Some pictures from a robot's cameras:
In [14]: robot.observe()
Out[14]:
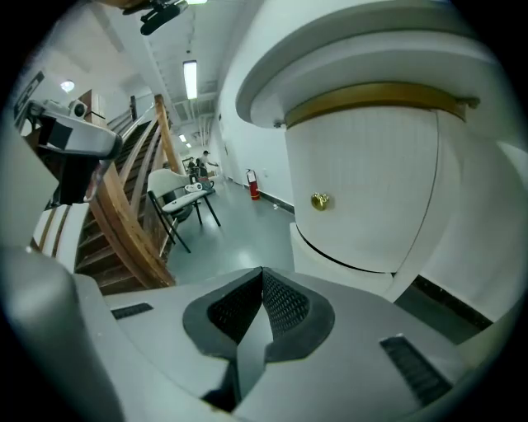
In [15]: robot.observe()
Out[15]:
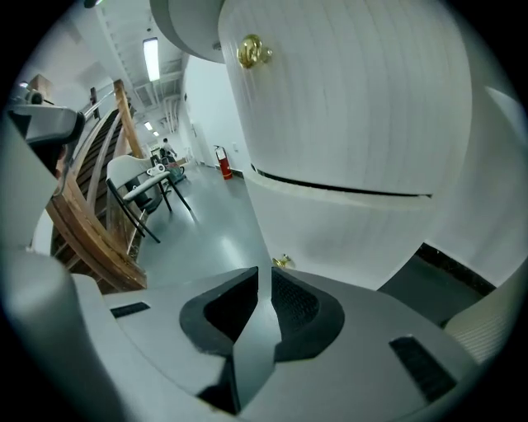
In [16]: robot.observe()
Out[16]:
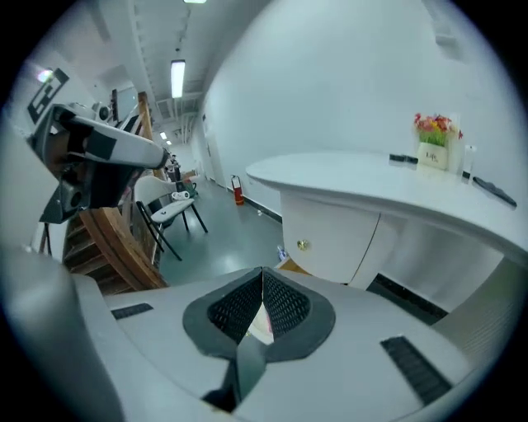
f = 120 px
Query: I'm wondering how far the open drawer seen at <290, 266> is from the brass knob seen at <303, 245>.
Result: I'd say 0.230 m.
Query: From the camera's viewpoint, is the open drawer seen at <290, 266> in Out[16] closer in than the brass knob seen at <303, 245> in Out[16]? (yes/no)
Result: no
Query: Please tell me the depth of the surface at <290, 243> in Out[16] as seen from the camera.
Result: Somewhere near 0.350 m.
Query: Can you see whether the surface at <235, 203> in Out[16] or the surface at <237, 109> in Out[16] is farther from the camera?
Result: Farther: the surface at <235, 203> in Out[16]
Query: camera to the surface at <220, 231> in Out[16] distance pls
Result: Somewhere near 1.364 m.
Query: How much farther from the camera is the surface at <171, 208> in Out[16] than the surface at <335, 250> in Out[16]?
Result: The surface at <171, 208> in Out[16] is farther by 0.760 m.
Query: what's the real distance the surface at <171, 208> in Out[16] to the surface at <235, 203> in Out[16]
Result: About 1.083 m, straight-line.
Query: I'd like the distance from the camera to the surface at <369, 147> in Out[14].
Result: Roughly 0.096 m from the viewpoint.
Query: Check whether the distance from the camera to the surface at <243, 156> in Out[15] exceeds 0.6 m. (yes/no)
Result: yes
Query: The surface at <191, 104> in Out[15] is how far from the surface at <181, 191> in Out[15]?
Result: Looks like 1.854 m.
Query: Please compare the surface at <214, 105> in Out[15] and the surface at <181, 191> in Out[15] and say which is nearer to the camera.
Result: That would be the surface at <214, 105> in Out[15].
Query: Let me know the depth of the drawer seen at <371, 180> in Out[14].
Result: 0.107 m, roughly.
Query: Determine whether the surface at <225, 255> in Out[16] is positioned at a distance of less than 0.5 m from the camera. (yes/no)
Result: no
